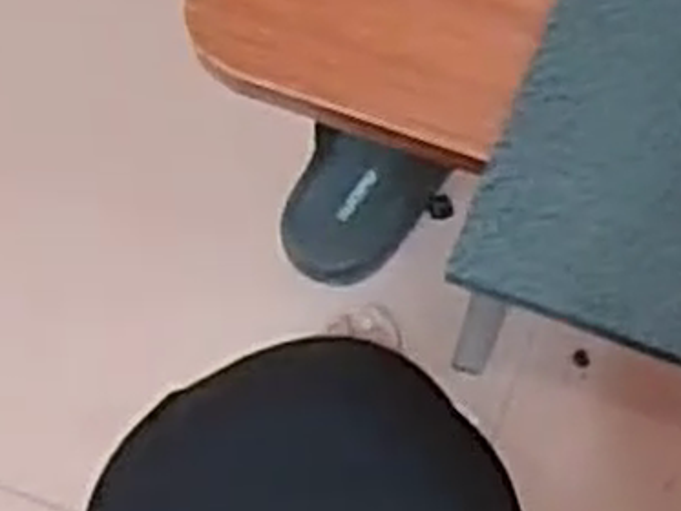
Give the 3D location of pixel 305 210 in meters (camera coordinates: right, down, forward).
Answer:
(-0.023, -0.032, 1.001)

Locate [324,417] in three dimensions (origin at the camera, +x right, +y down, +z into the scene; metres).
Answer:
(-0.004, 0.053, 0.467)

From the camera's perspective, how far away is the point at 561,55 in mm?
439

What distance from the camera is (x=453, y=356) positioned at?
3.142 ft

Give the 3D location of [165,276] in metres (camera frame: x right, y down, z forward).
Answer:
(-0.157, 0.018, 1.325)

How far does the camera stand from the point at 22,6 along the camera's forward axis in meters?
1.33

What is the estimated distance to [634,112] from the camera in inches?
16.79

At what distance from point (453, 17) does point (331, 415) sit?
0.450ft

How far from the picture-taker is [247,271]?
4.477ft

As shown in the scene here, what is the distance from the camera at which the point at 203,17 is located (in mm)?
465

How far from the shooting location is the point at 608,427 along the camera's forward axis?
3.012 feet

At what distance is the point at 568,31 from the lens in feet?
1.45

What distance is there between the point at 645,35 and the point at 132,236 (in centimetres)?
94.2

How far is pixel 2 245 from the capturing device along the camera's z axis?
1.26 meters

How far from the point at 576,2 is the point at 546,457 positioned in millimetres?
537
